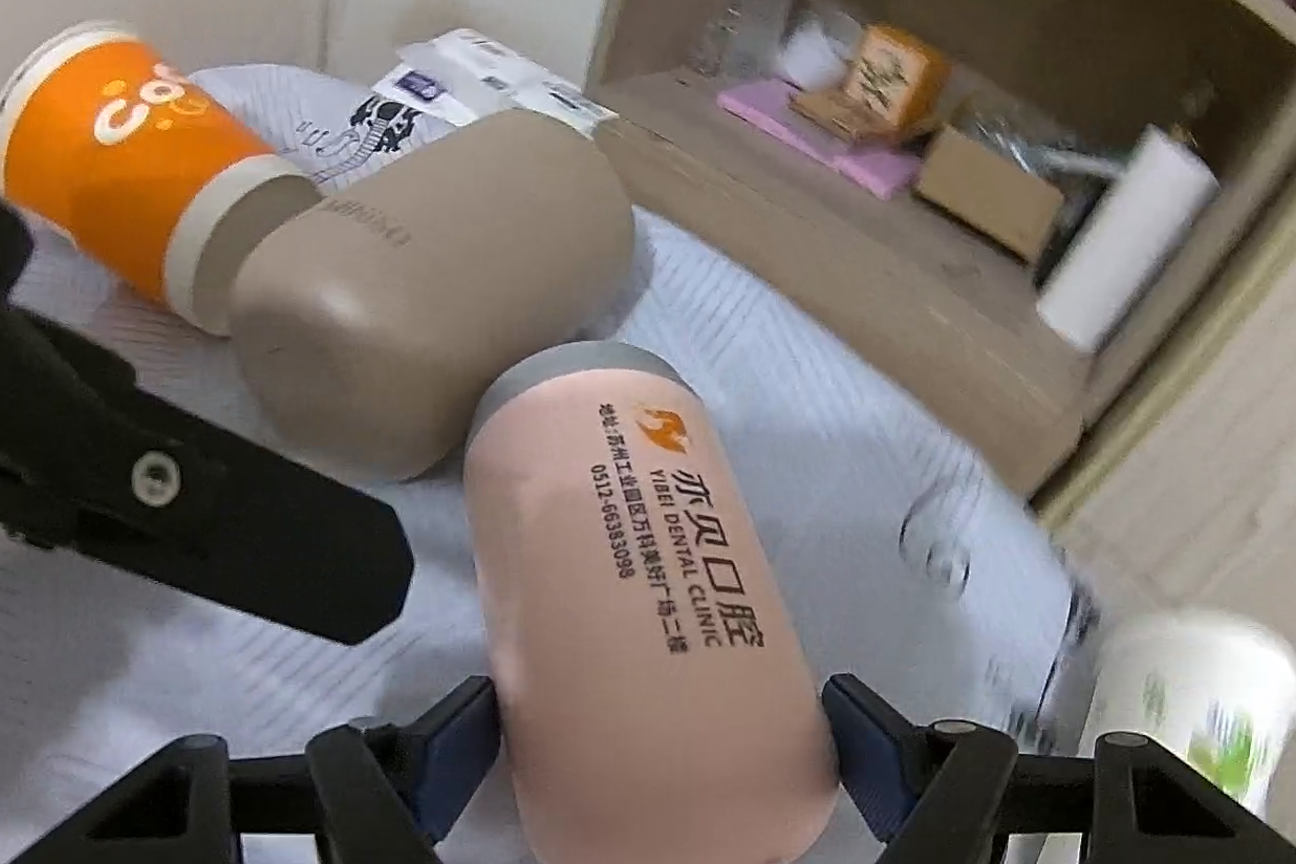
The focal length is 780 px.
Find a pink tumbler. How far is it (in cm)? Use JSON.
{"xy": [662, 716], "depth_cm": 11.2}
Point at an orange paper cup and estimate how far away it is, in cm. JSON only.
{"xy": [108, 144], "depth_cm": 18.1}
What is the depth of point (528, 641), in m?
0.125
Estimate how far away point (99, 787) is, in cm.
13.7
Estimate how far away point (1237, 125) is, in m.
0.420
